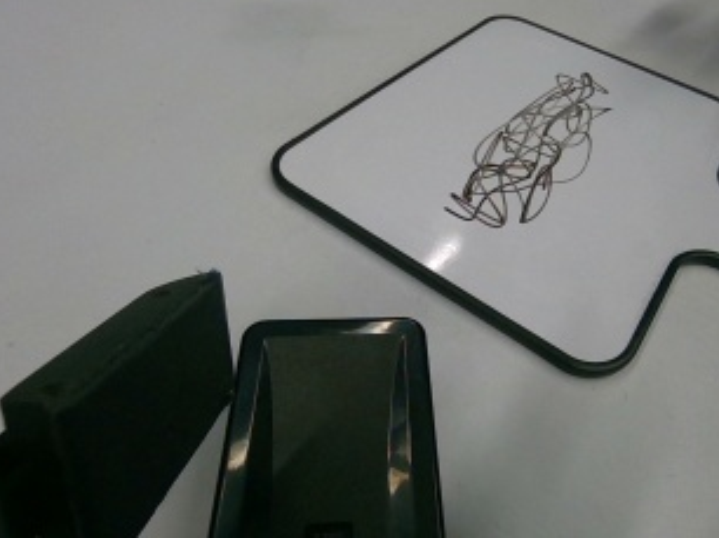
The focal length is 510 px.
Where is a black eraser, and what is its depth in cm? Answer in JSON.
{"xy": [327, 433], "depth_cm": 11.8}
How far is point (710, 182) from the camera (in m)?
0.235
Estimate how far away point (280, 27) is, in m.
0.297
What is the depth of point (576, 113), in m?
0.260
